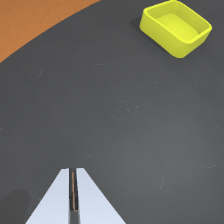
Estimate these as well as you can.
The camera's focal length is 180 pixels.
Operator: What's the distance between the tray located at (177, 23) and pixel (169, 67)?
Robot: 5.6 inches
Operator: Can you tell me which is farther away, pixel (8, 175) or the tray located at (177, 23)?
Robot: the tray located at (177, 23)
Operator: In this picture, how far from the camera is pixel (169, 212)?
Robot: 7.6 inches
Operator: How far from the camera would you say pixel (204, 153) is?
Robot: 9.2 inches
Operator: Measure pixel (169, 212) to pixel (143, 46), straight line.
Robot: 10.3 inches
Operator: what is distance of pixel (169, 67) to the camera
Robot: 11.4 inches
